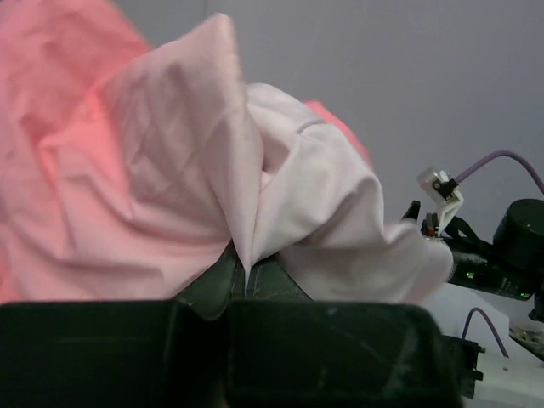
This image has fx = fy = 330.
Taking depth into account, pixel 228,135 and pixel 507,65 are twenty-four inches apart.
Taking depth into account, pixel 461,146 and pixel 395,152 are five inches apart.
Taking depth into account, pixel 454,81 and pixel 249,18 are sixteen inches apart.
The z-distance from the camera to pixel 228,135 is five inches.
Comparing pixel 507,65 and pixel 395,152, the more distant object is pixel 395,152.
Between pixel 249,18 and pixel 218,306, the one more in the foreground is pixel 218,306.
From the lens, pixel 461,146 is about twenty-five inches away.
